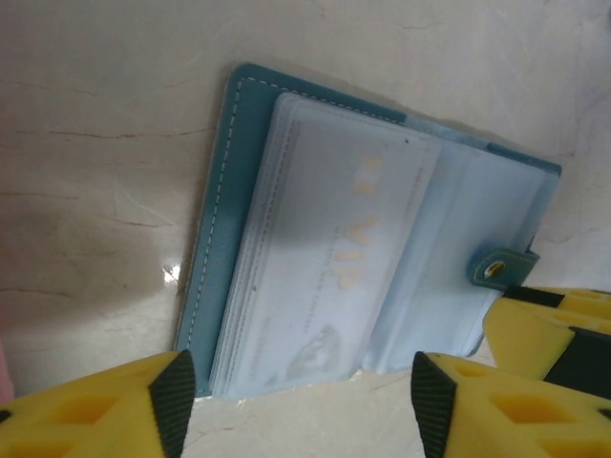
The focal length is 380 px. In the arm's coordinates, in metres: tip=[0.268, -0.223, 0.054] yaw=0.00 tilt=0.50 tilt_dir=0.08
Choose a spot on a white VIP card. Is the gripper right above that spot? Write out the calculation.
White VIP card: at (331, 217)
Going straight down, the gripper lands at: (264, 319)
Error right in the image ≈ 0.024 m
Error up in the image ≈ 0.028 m
Image right, in the arm's axes = (cos(yaw), sin(yaw)) = (cos(0.00), sin(0.00)) = (1.000, 0.000)
Image up, in the arm's axes = (-sin(yaw), cos(yaw)) = (0.000, 1.000)
Move = error right · image right + error up · image up = 0.024 · (1.000, 0.000) + 0.028 · (0.000, 1.000) = (0.024, 0.028) m
Goal = tip + move = (0.268, -0.223) + (0.024, 0.028) = (0.292, -0.195) m
Length of the move = √(0.024² + 0.028²) = 0.037 m
Lined up (within 0.02 m)? 0.037 ≥ 0.02, so no
